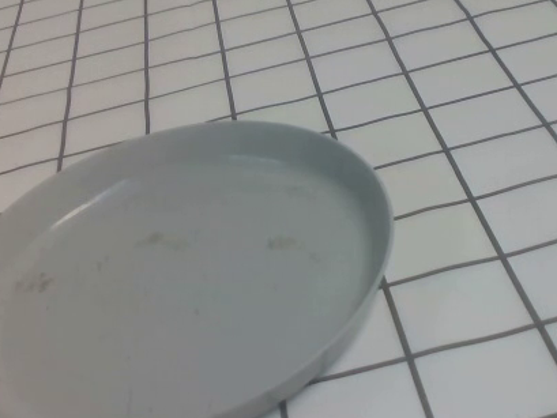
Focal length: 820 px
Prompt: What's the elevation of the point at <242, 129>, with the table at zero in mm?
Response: 18

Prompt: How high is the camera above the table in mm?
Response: 231

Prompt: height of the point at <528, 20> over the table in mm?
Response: 0

